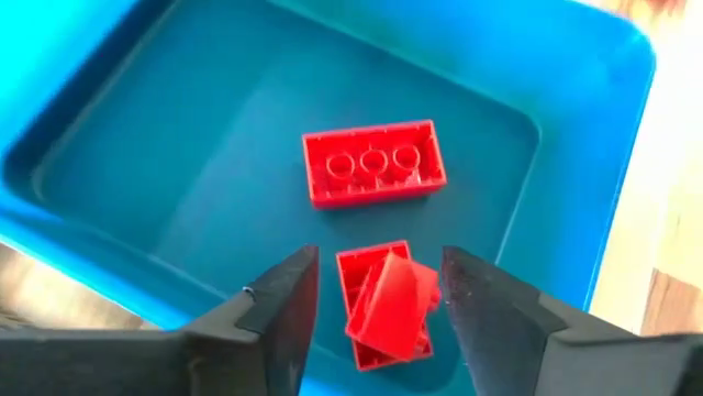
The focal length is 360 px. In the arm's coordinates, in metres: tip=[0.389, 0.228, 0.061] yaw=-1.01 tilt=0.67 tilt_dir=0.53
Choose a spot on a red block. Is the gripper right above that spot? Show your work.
Red block: pixel (391, 299)
Going straight down, the gripper lands at: (380, 272)
Offset right in the image ≈ 0.004 m
Offset up in the image ≈ -0.009 m
Image right, in the arm's axes = (cos(yaw), sin(yaw)) = (cos(-1.01), sin(-1.01)) = (0.532, -0.847)
Image up, in the arm's axes = (-sin(yaw), cos(yaw)) = (0.847, 0.532)
Move = offset right * image right + offset up * image up = 0.004 * (0.532, -0.847) + (-0.009) * (0.847, 0.532) = (-0.005, -0.008) m
Goal = tip + move = (0.389, 0.228) + (-0.005, -0.008) = (0.384, 0.220) m
Length of the move = sqrt((-0.005)^2 + (-0.008)^2) = 0.009 m
Lined up (within 0.02 m)? 0.009 < 0.02, so yes
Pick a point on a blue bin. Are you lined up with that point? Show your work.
Blue bin: pixel (143, 175)
Going straight down, the gripper lands at: (380, 272)
Offset right in the image ≈ -0.121 m
Offset up in the image ≈ 0.057 m
Image right, in the arm's axes = (cos(yaw), sin(yaw)) = (cos(-1.01), sin(-1.01)) = (0.532, -0.847)
Image up, in the arm's axes = (-sin(yaw), cos(yaw)) = (0.847, 0.532)
Move = offset right * image right + offset up * image up = -0.121 * (0.532, -0.847) + 0.057 * (0.847, 0.532) = (-0.016, 0.133) m
Goal = tip + move = (0.389, 0.228) + (-0.016, 0.133) = (0.373, 0.361) m
Length of the move = sqrt((-0.016)^2 + 0.133^2) = 0.134 m
Lined up (within 0.02 m)? 0.134 >= 0.02, so no
